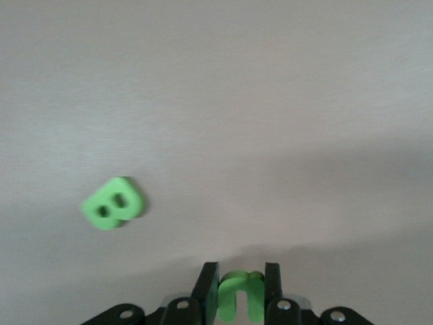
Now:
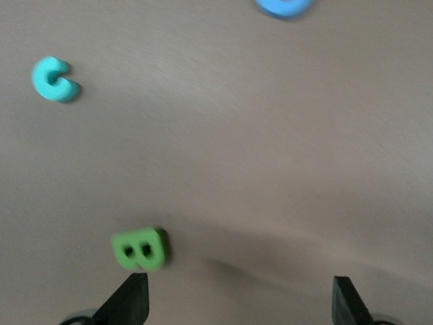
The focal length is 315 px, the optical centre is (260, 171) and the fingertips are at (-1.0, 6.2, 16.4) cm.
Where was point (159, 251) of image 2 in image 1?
[133, 196]
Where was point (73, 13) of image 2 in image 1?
out of view
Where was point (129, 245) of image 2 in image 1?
[101, 205]
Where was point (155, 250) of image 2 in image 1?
[129, 197]
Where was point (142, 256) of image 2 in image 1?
[118, 209]
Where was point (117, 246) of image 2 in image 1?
[88, 211]
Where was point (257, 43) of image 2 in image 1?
out of view
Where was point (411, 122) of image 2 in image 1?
out of view
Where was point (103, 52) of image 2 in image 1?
out of view
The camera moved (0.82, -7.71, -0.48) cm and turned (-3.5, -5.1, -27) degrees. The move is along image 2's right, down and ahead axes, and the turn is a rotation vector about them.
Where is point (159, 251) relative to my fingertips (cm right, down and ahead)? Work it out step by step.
Match in image 1: (133, 196)
Lens distortion: small
Without the rotation = (133, 196) rotated by (3.5, 5.1, 27) degrees = (170, 125)
Parallax in y = 125 - 251 = -126 px
Pixels from centre = 125 - 171 = -46 px
Depth = (focal length · move down - pixels from centre · move ahead) / parallax = (315 · (-7.71) - (-46) · (-0.48)) / (-126) = (-2428.65 - 22.08) / (-126) = -2450.73 / (-126) = 19.5 cm
Right of the camera = (x - centre x) · depth / focal length = (159 - 260) · 19.5 / 315 = -6.3 cm
Down from the camera = (y - centre y) · depth / focal length = (251 - 171) · 19.5 / 315 = 5.0 cm
From the fingertips = (right, down, depth) - fingertips = (-6.3, 5.0, 19.5) - (-1.0, 6.2, 16.4) = (-5.3, -1.2, 3.1) cm
Between the fingers? no
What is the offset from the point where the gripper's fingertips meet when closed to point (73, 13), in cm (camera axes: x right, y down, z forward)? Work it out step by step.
Match in image 1: out of view, so can't triangulate
Depth by eye ≈ 19.1 cm
Right of the camera ≈ -11.5 cm
Down from the camera ≈ -9.7 cm
From the fingertips = (right, down, depth) - fingertips = (-11.5, -9.7, 19.1) - (-1.0, 6.2, 16.4) = (-10.5, -15.9, 2.7) cm
Between the fingers? no
